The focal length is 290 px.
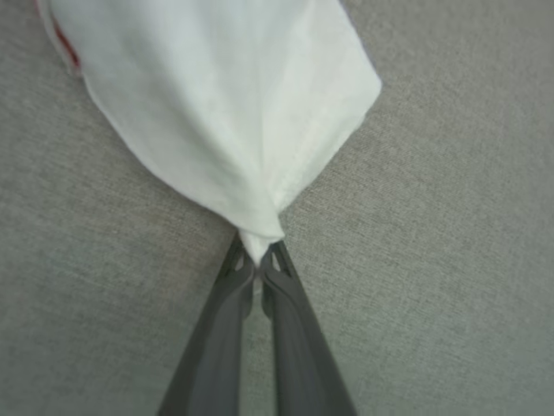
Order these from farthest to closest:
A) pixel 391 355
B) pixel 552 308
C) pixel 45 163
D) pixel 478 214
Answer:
pixel 552 308
pixel 478 214
pixel 391 355
pixel 45 163

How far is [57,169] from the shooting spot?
0.254 ft

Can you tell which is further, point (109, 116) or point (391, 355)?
point (391, 355)

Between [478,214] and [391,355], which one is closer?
[391,355]

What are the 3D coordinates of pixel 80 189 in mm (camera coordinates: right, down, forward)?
(-60, -6, 80)

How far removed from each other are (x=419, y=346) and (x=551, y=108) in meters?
0.168

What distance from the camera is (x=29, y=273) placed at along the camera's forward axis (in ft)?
0.244

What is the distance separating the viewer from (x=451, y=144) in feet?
0.456

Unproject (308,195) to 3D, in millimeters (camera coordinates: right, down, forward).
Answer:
(12, -5, 108)

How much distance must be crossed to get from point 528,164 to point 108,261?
21.1cm

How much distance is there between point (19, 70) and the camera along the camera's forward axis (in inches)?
2.90

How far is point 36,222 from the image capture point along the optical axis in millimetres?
75

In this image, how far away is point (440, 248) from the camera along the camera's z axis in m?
0.135

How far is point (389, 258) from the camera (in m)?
0.123

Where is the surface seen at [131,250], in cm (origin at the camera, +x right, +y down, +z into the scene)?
(-4.6, 1.3, 8.5)

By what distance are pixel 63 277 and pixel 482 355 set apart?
0.188 meters

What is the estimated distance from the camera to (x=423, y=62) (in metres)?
0.134

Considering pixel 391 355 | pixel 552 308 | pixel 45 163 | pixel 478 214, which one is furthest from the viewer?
pixel 552 308

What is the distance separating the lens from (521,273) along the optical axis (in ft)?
0.524

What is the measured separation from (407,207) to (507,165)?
0.073 m

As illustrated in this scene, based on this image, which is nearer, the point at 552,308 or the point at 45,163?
the point at 45,163

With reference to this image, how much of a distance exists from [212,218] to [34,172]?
0.055 metres

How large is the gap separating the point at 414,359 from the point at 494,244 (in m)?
0.071
